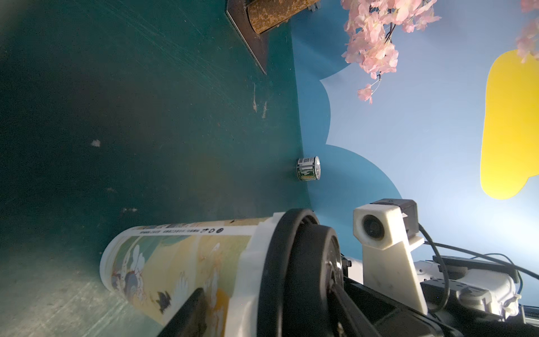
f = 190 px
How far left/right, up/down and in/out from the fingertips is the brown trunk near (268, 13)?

Right: 0.3 cm, up: 18.1 cm, forward: 37.5 cm

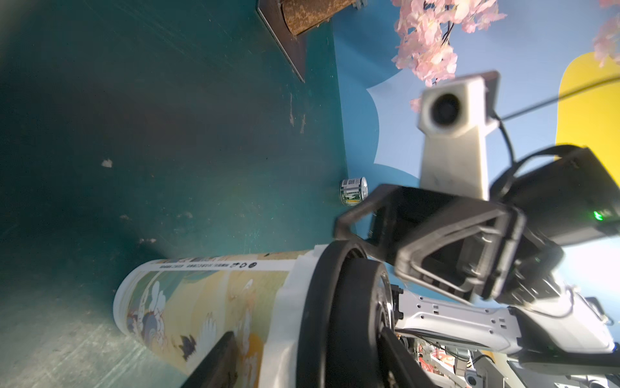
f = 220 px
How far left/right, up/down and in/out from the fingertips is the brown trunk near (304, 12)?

Left: 0.4 cm, up: 18.4 cm, forward: 37.4 cm

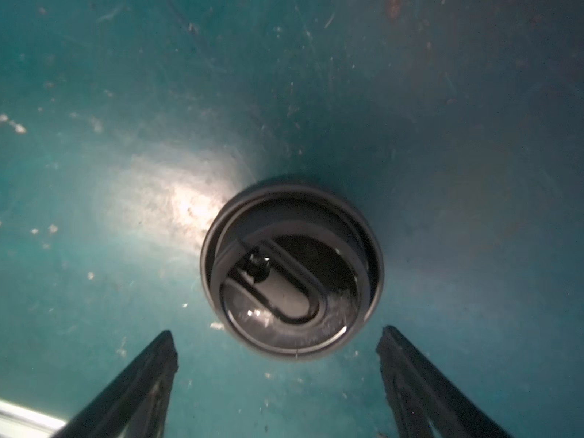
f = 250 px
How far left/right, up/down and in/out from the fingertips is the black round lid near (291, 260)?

Right: 0.9 cm, up: 2.3 cm, forward: 2.3 cm

